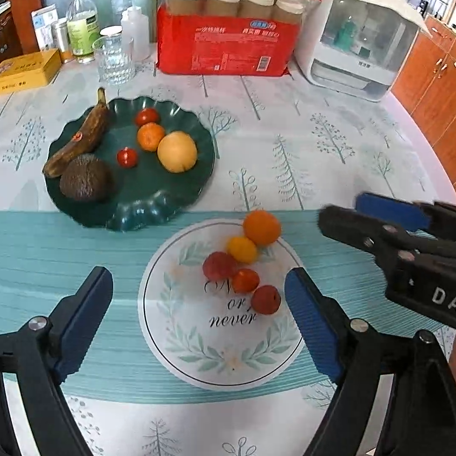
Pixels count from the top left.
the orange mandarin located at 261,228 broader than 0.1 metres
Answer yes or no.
no
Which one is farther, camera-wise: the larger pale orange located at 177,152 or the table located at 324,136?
the table
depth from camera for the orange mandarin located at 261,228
0.284 metres
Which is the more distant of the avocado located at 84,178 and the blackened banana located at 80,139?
the blackened banana
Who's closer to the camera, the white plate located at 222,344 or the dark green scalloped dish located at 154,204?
the white plate
